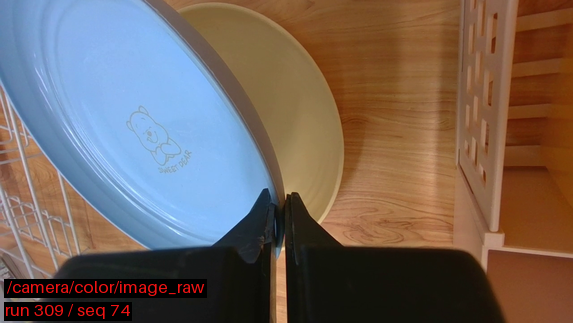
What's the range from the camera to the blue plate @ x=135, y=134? approx. 18.0 centimetres
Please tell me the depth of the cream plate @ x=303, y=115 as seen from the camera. approx. 21.4 centimetres
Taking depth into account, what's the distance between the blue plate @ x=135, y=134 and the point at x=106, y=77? approx. 3.7 centimetres
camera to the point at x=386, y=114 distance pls approx. 19.6 centimetres
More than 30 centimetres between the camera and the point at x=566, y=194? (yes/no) no
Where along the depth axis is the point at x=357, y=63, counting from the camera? approx. 19.2 centimetres
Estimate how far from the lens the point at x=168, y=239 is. approx. 21.2 centimetres
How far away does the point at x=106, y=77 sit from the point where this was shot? approx. 15.8 centimetres
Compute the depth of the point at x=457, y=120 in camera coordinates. approx. 17.7 centimetres
